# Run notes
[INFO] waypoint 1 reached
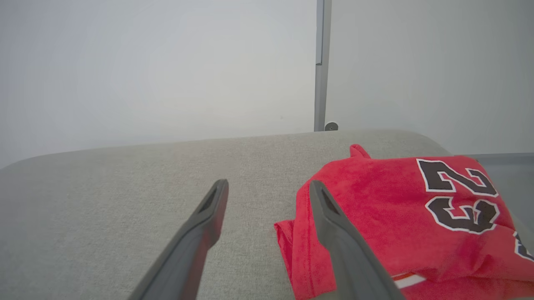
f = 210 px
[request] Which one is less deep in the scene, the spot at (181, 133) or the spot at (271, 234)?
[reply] spot at (271, 234)
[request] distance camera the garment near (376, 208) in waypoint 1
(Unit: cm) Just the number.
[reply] 21.6
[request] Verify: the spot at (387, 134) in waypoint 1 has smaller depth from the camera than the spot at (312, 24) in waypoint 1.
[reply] Yes
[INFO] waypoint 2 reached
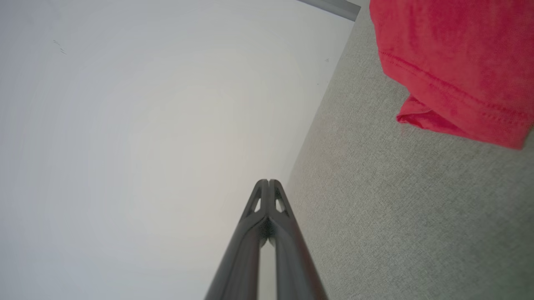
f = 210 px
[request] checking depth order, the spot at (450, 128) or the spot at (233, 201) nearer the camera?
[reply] spot at (450, 128)
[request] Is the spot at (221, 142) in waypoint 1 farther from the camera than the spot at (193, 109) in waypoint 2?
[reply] No
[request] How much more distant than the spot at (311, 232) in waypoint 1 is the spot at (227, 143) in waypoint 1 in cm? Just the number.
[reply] 22.6
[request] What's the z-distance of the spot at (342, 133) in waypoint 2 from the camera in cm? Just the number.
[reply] 27.2
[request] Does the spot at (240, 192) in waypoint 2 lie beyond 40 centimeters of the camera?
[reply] Yes
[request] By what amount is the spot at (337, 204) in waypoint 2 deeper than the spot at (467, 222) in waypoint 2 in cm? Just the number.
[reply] 12.7
